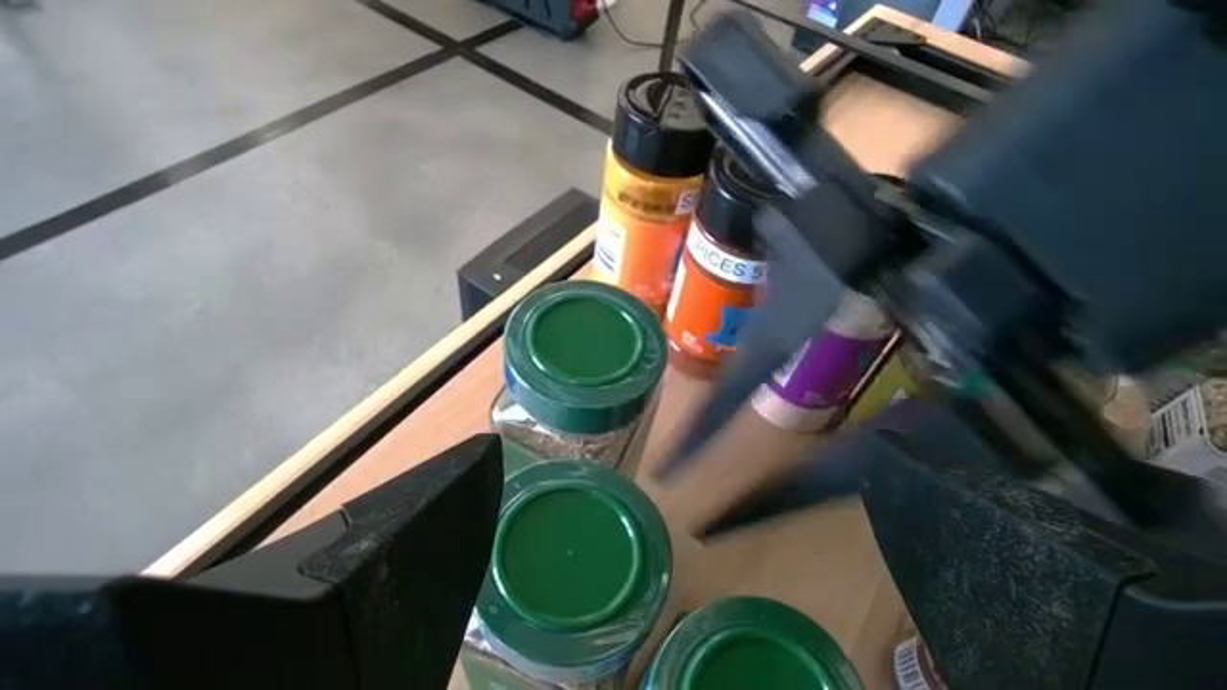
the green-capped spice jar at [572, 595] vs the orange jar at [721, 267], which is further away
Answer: I'd go with the orange jar.
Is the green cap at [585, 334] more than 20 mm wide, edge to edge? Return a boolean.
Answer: True
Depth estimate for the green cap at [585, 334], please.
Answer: Maybe 167 mm.
